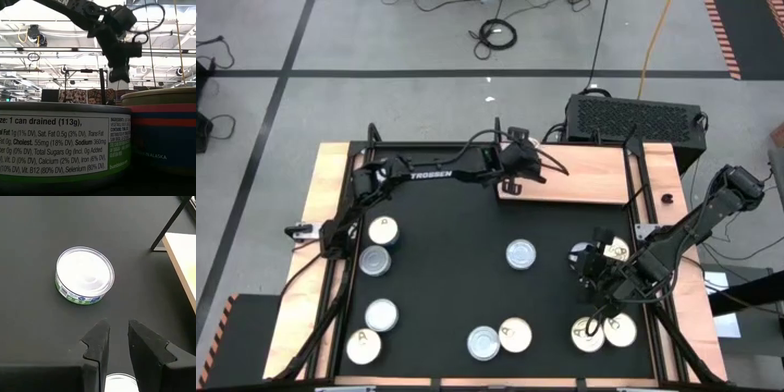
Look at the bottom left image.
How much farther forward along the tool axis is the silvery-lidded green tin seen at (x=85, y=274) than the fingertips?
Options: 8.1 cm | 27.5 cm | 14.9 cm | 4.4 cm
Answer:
14.9 cm
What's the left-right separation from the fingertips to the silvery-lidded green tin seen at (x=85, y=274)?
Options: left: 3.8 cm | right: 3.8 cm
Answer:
left: 3.8 cm
